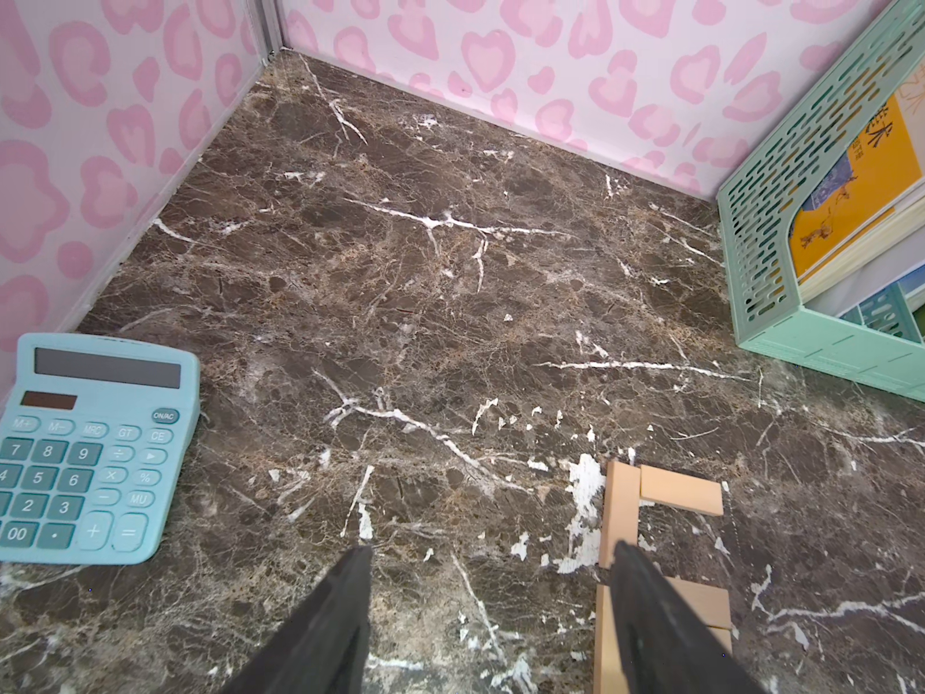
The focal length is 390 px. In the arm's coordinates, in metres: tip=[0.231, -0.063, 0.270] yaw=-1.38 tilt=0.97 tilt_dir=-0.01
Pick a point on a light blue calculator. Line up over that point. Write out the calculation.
Light blue calculator: at (71, 493)
Spot straight below the gripper: (403, 561)
Error right in the image ~ -0.229 m
Error up in the image ~ 0.039 m
Image right, in the arm's axes = (cos(yaw), sin(yaw)) = (cos(-1.38), sin(-1.38)) = (0.190, -0.982)
Image up, in the arm's axes = (-sin(yaw), cos(yaw)) = (0.982, 0.190)
Move = error right * image right + error up * image up = -0.229 * (0.190, -0.982) + 0.039 * (0.982, 0.190) = (-0.005, 0.232) m
Goal = tip + move = (0.231, -0.063) + (-0.005, 0.232) = (0.226, 0.169) m
Distance to move = sqrt((-0.005)**2 + 0.232**2) = 0.232 m
Already lined up (within 0.02 m)? 0.232 >= 0.02, so no
